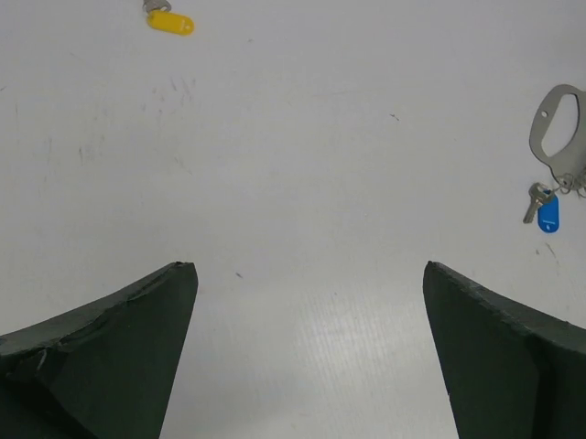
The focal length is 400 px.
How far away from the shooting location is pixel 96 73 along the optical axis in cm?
41.1

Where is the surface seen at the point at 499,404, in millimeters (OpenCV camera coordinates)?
(46, 42, 86)

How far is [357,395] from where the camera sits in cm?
33.9

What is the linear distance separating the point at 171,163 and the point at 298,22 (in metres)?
0.22

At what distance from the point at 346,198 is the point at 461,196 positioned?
0.12m

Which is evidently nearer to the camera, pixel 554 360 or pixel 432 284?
pixel 554 360

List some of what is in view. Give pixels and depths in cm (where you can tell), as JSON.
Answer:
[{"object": "yellow-orange key", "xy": [168, 22], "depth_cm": 43.4}, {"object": "keyring", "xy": [558, 133]}]

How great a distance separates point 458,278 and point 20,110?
434 mm

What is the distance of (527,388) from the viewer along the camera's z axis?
75 mm

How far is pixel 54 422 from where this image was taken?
0.07 m

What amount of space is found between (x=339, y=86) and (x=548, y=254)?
0.28 metres

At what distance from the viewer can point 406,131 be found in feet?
1.38

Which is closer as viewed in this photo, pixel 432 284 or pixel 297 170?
pixel 432 284

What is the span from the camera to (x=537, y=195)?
1.340ft

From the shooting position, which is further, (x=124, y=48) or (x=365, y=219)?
(x=124, y=48)

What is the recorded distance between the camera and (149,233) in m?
0.37

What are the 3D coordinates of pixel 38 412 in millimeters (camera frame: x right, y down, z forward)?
(-43, 33, 68)

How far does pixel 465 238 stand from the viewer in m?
0.39
